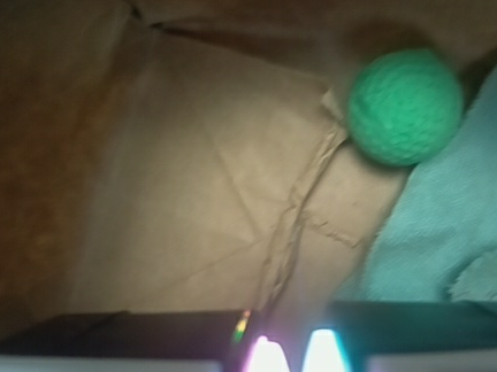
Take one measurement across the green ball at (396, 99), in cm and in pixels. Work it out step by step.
Real size ≈ 3.8 cm
Endpoints: (364, 68), (443, 146)
Size in pixels = sqrt((443 - 364)^2 + (146 - 68)^2) = 111 px
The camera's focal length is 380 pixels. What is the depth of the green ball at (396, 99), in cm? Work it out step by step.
Depth = focal length * real size / size in pixels = 380 * 3.8 / 111 = 13.0 cm
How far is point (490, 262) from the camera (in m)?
0.141
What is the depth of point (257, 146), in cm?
16.5
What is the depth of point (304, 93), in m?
0.159
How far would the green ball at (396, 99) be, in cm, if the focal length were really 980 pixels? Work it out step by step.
Depth = focal length * real size / size in pixels = 980 * 3.8 / 111 = 33.5 cm
